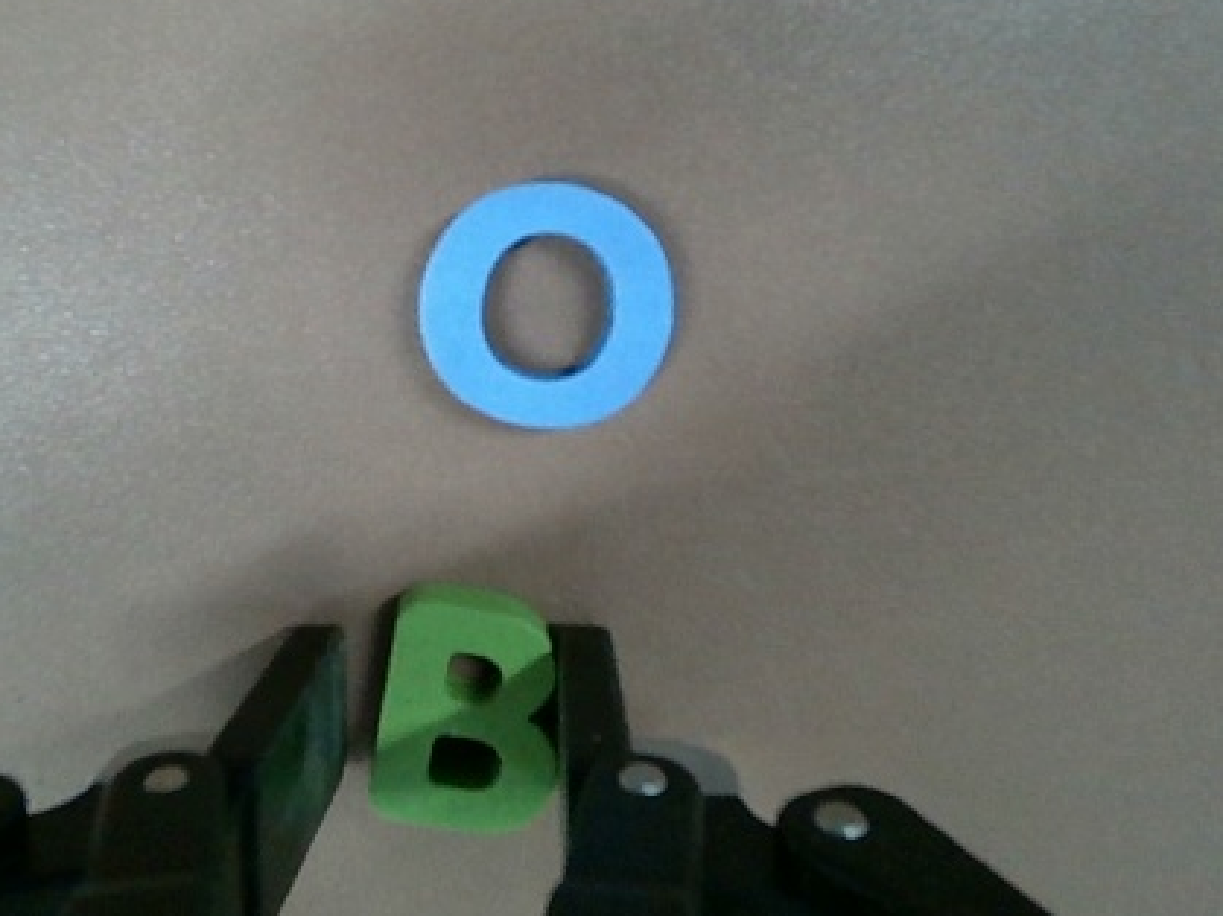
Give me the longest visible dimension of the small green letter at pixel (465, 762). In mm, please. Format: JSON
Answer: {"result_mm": 31}
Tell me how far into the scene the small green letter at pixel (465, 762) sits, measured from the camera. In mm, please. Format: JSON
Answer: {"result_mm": 153}
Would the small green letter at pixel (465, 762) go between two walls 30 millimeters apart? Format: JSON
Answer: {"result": true}
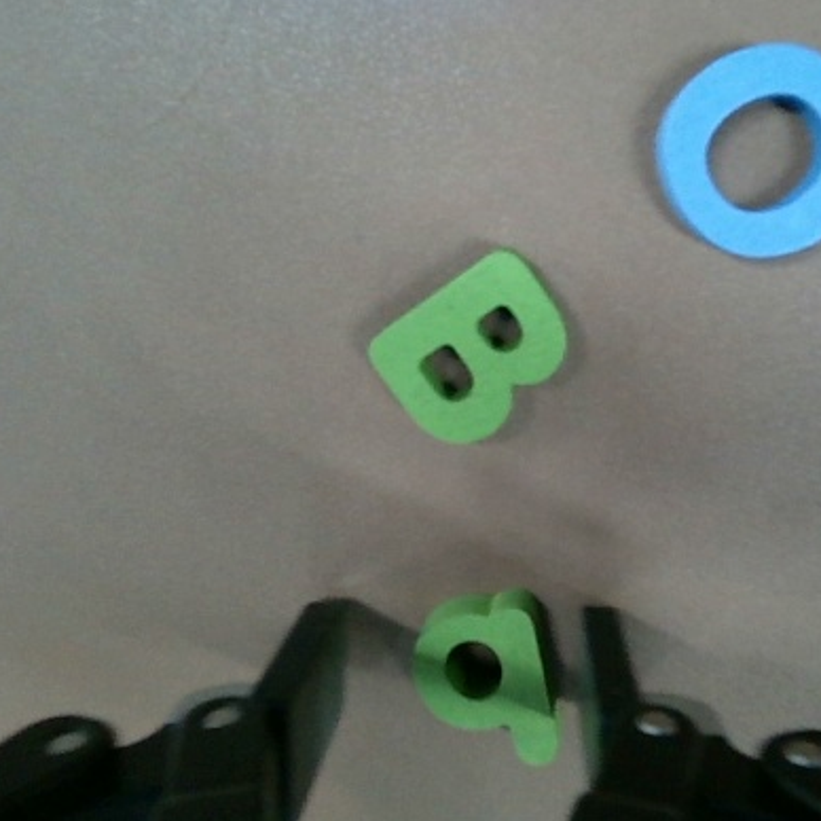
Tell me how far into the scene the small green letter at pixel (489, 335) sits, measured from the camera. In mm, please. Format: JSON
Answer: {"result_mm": 144}
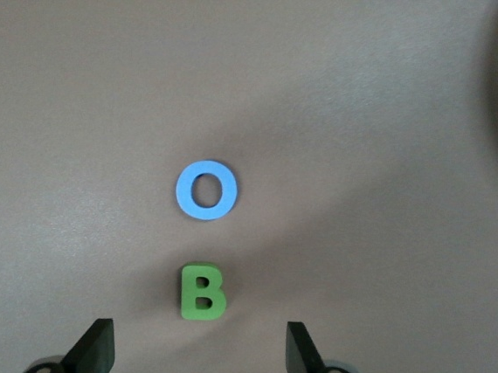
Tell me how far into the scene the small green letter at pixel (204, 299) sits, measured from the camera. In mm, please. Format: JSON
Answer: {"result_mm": 197}
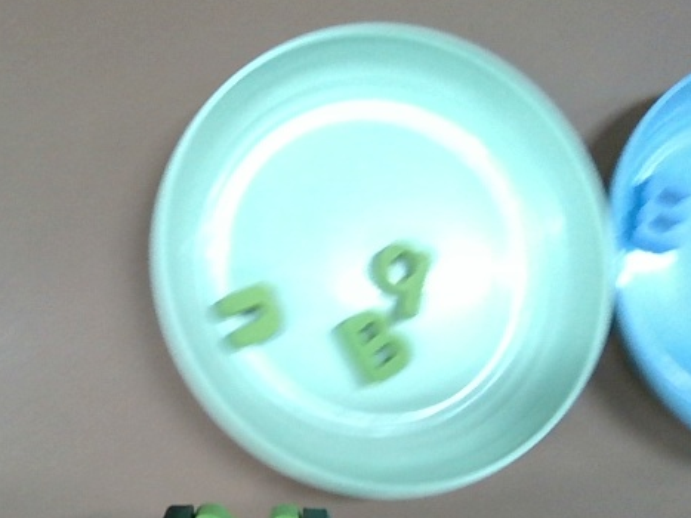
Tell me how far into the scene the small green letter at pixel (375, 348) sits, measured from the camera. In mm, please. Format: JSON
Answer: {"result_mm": 248}
